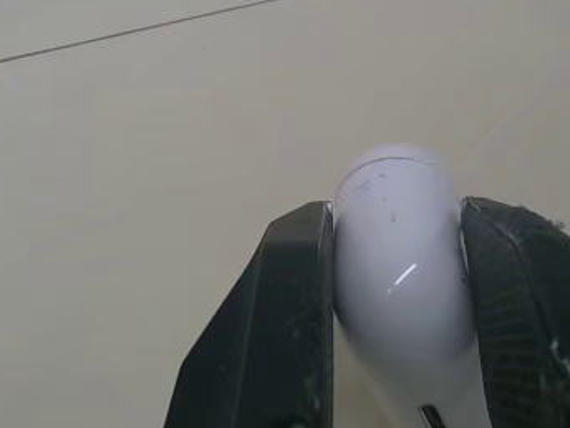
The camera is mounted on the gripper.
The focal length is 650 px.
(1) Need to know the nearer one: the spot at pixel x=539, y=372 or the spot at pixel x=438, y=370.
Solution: The spot at pixel x=539, y=372 sits closer.
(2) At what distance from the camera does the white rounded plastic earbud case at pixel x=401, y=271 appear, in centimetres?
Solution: Looks like 8.4 cm.
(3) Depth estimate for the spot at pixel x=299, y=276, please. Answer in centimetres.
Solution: Maybe 7.3 cm.
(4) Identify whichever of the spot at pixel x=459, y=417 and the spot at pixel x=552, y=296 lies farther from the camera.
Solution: the spot at pixel x=459, y=417
